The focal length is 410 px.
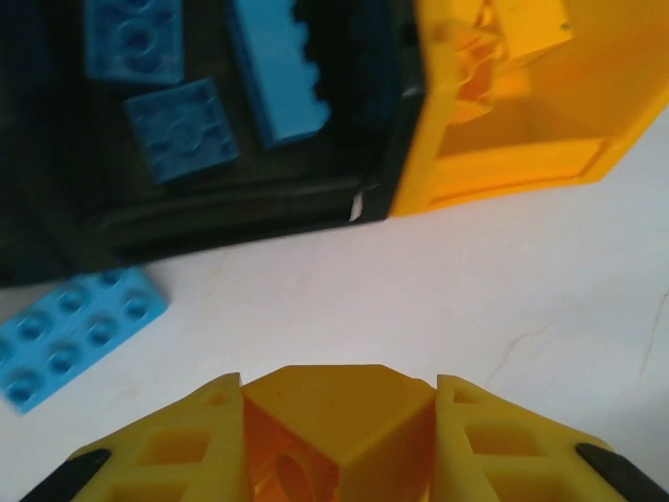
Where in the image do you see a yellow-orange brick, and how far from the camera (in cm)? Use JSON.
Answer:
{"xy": [340, 413], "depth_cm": 7.7}

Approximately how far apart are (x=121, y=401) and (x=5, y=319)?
5.6 cm

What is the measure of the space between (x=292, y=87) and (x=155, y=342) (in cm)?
12.3

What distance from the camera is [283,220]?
0.158m

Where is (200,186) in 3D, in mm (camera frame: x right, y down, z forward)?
(-55, -26, 167)

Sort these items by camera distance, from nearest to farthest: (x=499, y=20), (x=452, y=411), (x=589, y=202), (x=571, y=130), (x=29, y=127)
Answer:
(x=452, y=411), (x=29, y=127), (x=499, y=20), (x=571, y=130), (x=589, y=202)

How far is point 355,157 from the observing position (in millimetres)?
167

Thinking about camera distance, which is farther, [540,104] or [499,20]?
[540,104]

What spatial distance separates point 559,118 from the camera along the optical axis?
21.3 centimetres

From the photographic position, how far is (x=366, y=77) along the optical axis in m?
0.146

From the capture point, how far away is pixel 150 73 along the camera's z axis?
0.496 ft

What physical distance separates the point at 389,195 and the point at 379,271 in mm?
57

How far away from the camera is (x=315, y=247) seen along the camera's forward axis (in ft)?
0.651

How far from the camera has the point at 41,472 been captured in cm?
16.9

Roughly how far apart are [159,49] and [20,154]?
0.074 m

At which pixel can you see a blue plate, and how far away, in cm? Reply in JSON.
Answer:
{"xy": [73, 329], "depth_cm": 15.3}

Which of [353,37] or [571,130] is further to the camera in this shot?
[571,130]

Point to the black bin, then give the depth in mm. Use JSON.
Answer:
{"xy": [210, 214], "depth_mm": 144}

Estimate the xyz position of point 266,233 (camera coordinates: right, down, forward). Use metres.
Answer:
(-0.027, -0.006, 0.160)

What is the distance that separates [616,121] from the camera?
18.6cm
